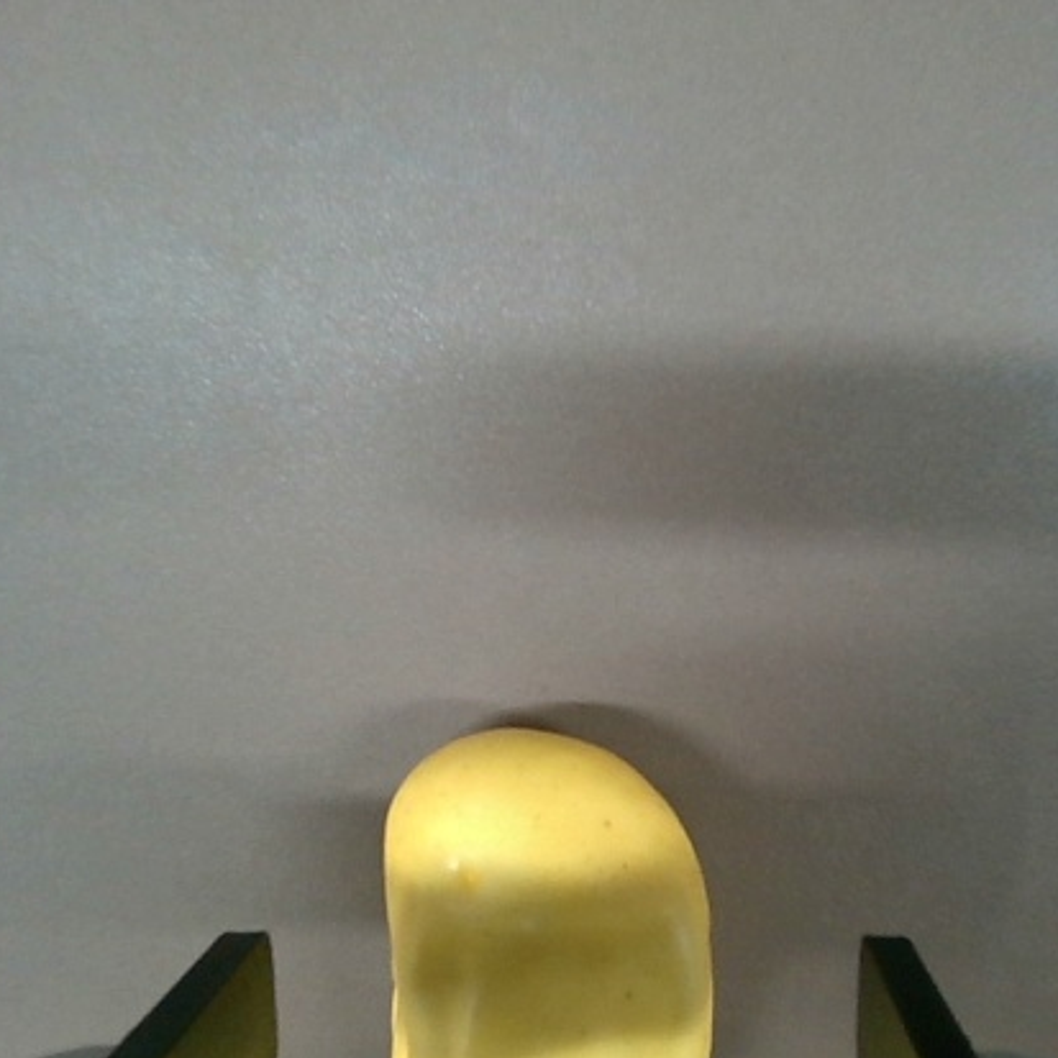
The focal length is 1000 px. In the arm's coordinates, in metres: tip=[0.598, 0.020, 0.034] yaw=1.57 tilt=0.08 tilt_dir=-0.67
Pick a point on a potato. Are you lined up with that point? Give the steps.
Potato: at (549, 961)
Where the gripper would land: (567, 1001)
Error right in the picture ~ -0.001 m
Error up in the picture ~ 0.013 m
Picture right, in the arm's axes = (cos(yaw), sin(yaw)) = (cos(1.57), sin(1.57)) = (0.001, 1.000)
Picture up, in the arm's axes = (-sin(yaw), cos(yaw)) = (-1.000, 0.001)
Move = error right * picture right + error up * picture up = -0.001 * (0.001, 1.000) + 0.013 * (-1.000, 0.001) = (-0.013, -0.001) m
Target = tip + move = (0.598, 0.020) + (-0.013, -0.001) = (0.585, 0.019) m
Distance to move = sqrt((-0.013)**2 + (-0.001)**2) = 0.013 m
Lined up (within 0.02 m)? 0.013 < 0.02, so yes
